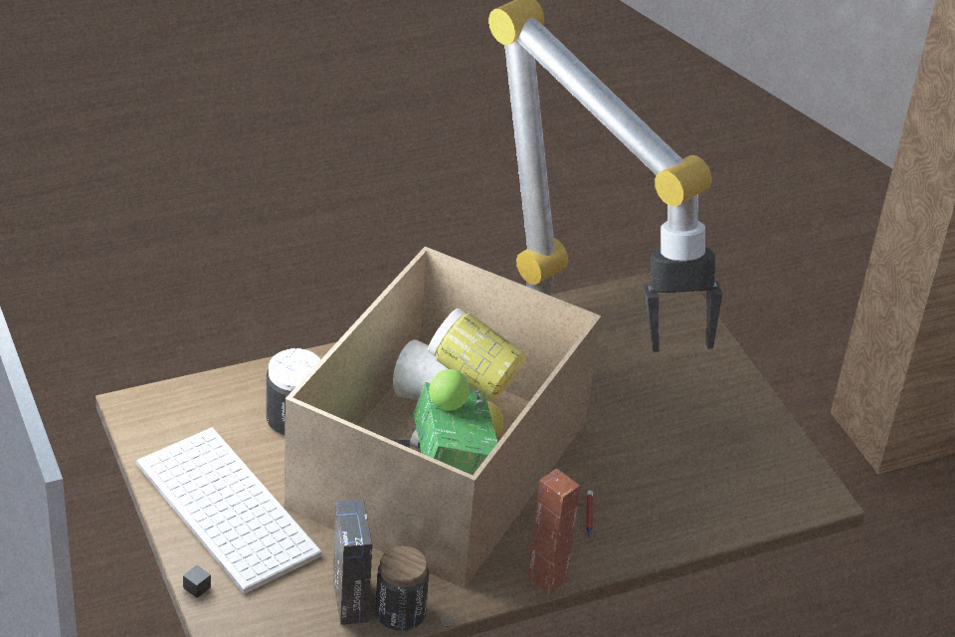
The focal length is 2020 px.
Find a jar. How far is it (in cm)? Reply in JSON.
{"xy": [402, 588], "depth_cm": 274.3}
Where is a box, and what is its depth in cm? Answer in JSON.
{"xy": [455, 432], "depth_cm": 289.8}
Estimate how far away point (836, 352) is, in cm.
475.1
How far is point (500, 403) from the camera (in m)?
3.158
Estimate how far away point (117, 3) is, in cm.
565.7
